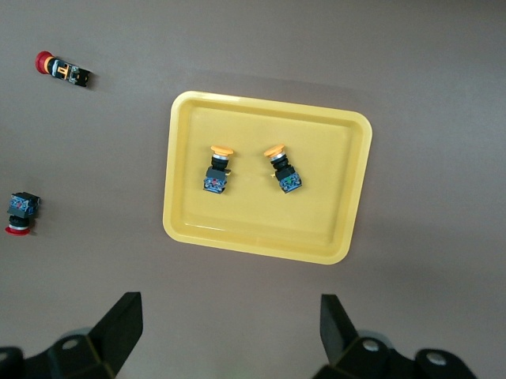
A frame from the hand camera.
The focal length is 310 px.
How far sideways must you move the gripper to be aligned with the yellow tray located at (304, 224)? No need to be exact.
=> I need to move sideways to line up with the yellow tray located at (304, 224), and the move is 11 cm to the right.
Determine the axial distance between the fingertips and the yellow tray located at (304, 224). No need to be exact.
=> The fingertips would draw even with the yellow tray located at (304, 224) after a forward move of 39 cm.
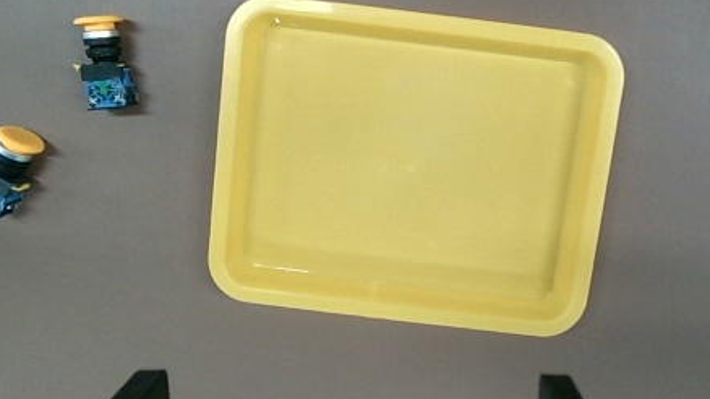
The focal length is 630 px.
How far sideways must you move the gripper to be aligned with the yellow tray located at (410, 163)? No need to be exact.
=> I need to move sideways to line up with the yellow tray located at (410, 163), and the move is 2 cm to the right.
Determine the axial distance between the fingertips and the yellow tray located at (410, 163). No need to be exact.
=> The fingertips would draw even with the yellow tray located at (410, 163) after a forward move of 40 cm.
